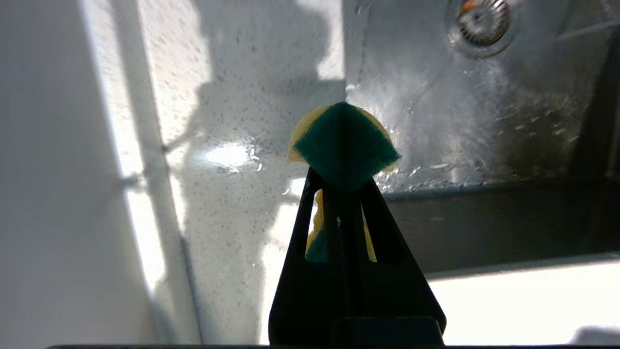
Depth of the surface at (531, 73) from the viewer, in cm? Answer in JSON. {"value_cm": 51.3}
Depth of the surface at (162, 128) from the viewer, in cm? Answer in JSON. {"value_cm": 27.3}
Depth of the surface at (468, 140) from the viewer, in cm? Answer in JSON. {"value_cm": 52.3}
